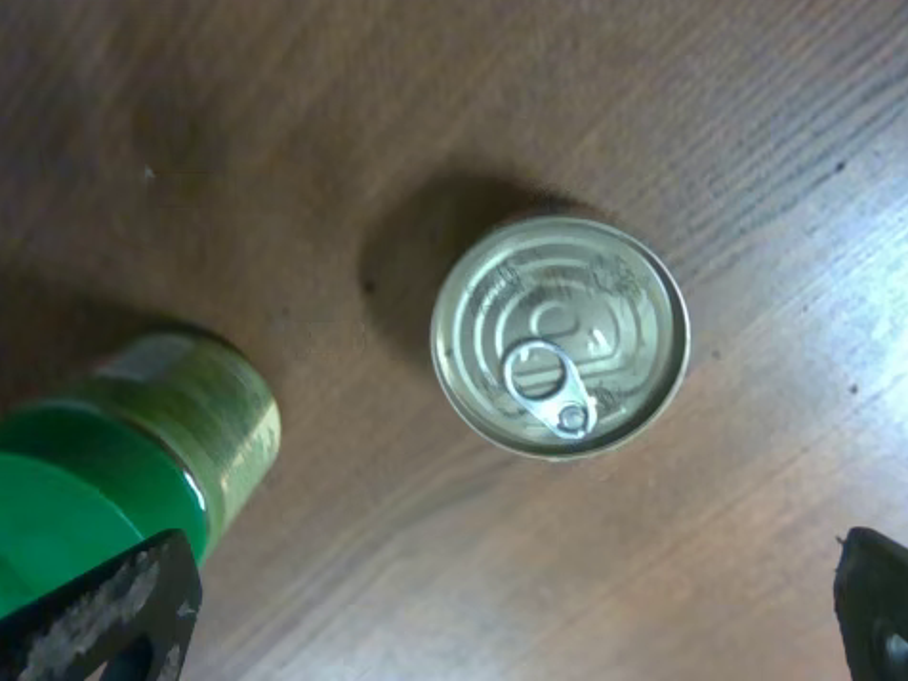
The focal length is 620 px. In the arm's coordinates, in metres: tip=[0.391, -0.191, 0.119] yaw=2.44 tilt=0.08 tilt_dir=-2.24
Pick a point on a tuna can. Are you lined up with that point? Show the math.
Tuna can: at (561, 329)
Where the gripper would land: (523, 343)
Gap right in the picture ≈ 0.011 m
Gap up in the picture ≈ 0.004 m
Picture right, in the arm's axes = (cos(yaw), sin(yaw)) = (cos(2.44), sin(2.44)) = (-0.764, 0.645)
Picture up, in the arm's axes = (-sin(yaw), cos(yaw)) = (-0.645, -0.764)
Move = gap right * picture right + gap up * picture up = 0.011 * (-0.764, 0.645) + 0.004 * (-0.645, -0.764) = (-0.011, 0.004) m
New position = tip + move = (0.391, -0.191) + (-0.011, 0.004) = (0.380, -0.187) m
Length of the move = sqrt((-0.011)^2 + 0.004^2) = 0.012 m
Lined up (within 0.02 m)? 0.012 < 0.02, so yes
